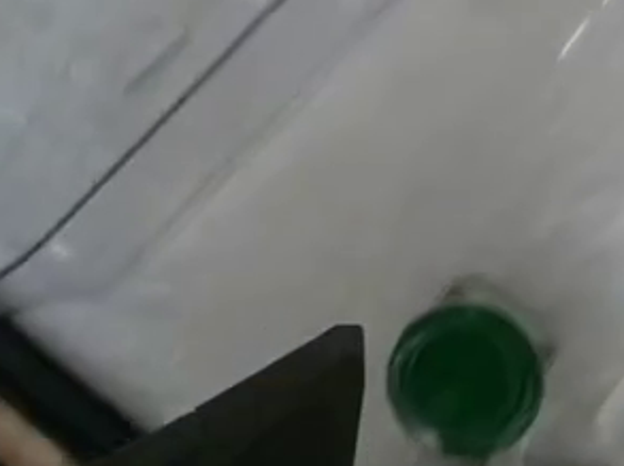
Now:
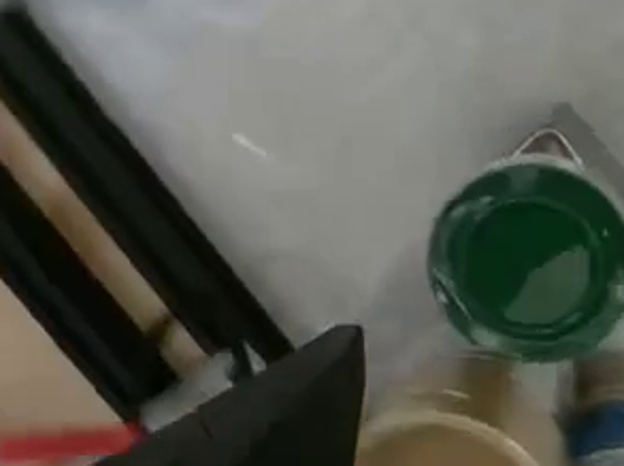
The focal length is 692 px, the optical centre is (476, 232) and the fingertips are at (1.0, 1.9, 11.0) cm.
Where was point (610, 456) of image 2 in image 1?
out of view
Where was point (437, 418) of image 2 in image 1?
out of view
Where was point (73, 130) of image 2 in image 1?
[67, 409]
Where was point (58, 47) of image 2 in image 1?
[48, 344]
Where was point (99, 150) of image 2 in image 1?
[93, 420]
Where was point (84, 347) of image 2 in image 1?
out of view
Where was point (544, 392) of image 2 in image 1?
out of view
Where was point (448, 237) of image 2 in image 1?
[397, 376]
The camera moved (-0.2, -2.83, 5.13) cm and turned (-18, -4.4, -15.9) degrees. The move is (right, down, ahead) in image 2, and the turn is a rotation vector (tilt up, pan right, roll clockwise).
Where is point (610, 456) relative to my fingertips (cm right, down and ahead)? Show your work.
Match in image 1: out of view, so can't triangulate
Estimated depth ≈ 20.1 cm
Right of the camera = (x - centre x) * depth / focal length = (610 - 476) * 20.1 / 692 = 3.9 cm
Down from the camera = (y - centre y) * depth / focal length = (456 - 232) * 20.1 / 692 = 6.5 cm
From the fingertips = (right, down, depth) - fingertips = (3.9, 6.5, 20.1) - (1.0, 1.9, 11.0) = (2.9, 4.6, 9.1) cm
Would the fingertips close on that exact spot? no
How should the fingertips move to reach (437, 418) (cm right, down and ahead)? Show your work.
Match in image 1: out of view, so can't triangulate
Estimated depth ≈ 16.1 cm
Right of the camera = (x - centre x) * depth / focal length = (437 - 476) * 16.1 / 692 = -0.9 cm
Down from the camera = (y - centre y) * depth / focal length = (418 - 232) * 16.1 / 692 = 4.3 cm
From the fingertips = (right, down, depth) - fingertips = (-0.9, 4.3, 16.1) - (1.0, 1.9, 11.0) = (-1.9, 2.4, 5.1) cm
Would the fingertips close on that exact spot? no
